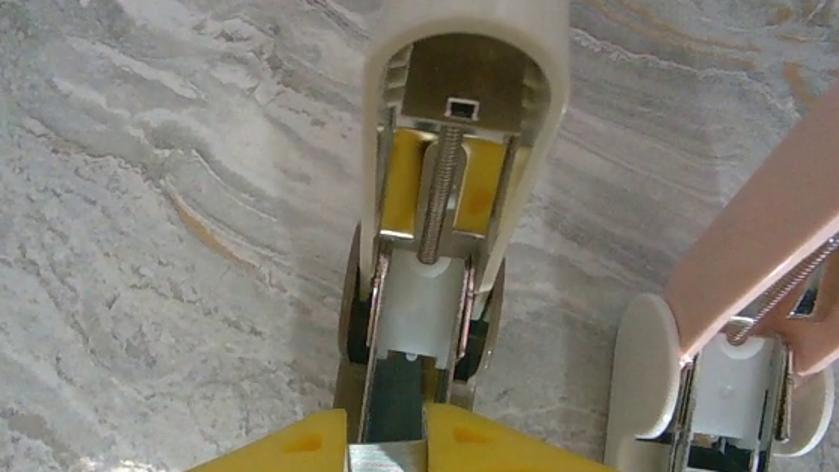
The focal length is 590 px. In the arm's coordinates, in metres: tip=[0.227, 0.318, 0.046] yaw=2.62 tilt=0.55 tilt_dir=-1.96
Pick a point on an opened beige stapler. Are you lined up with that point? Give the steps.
Opened beige stapler: at (463, 20)
Where the gripper would land: (388, 439)
Gap right in the picture ~ 0.011 m
Gap up in the picture ~ 0.050 m
Picture right, in the arm's axes = (cos(yaw), sin(yaw)) = (cos(2.62), sin(2.62)) = (-0.867, 0.498)
Picture up, in the arm's axes = (-sin(yaw), cos(yaw)) = (-0.498, -0.867)
Move = gap right * picture right + gap up * picture up = 0.011 * (-0.867, 0.498) + 0.050 * (-0.498, -0.867) = (-0.034, -0.038) m
Target = tip + move = (0.227, 0.318) + (-0.034, -0.038) = (0.193, 0.280) m
Length of the move = sqrt((-0.034)**2 + (-0.038)**2) = 0.051 m
Lined up (within 0.02 m)? 0.051 >= 0.02, so no
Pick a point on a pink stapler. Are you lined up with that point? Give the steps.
Pink stapler: at (787, 232)
Where the gripper would land: (388, 439)
Gap right in the picture ~ 0.051 m
Gap up in the picture ~ 0.029 m
Picture right, in the arm's axes = (cos(yaw), sin(yaw)) = (cos(2.62), sin(2.62)) = (-0.867, 0.498)
Picture up, in the arm's axes = (-sin(yaw), cos(yaw)) = (-0.498, -0.867)
Move = gap right * picture right + gap up * picture up = 0.051 * (-0.867, 0.498) + 0.029 * (-0.498, -0.867) = (-0.059, 0.000) m
Target = tip + move = (0.227, 0.318) + (-0.059, 0.000) = (0.168, 0.318) m
Length of the move = sqrt((-0.059)**2 + 0.000**2) = 0.059 m
Lined up (within 0.02 m)? 0.059 >= 0.02, so no
